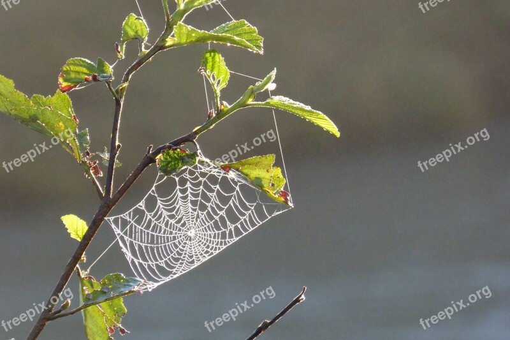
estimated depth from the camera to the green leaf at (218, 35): 49.7 centimetres
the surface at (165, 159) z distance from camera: 51.2 centimetres
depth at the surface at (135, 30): 55.7 centimetres
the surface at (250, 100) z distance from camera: 53.1 centimetres
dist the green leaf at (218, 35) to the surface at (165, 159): 7.7 centimetres
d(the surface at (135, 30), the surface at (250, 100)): 8.9 centimetres
